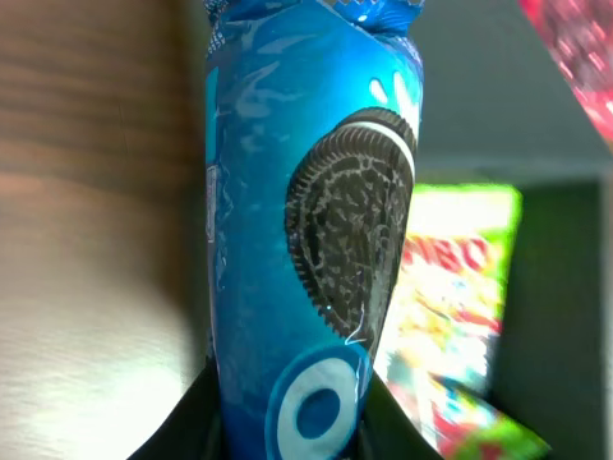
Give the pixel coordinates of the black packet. not in this picture
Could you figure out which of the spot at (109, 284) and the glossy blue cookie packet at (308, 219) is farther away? the spot at (109, 284)
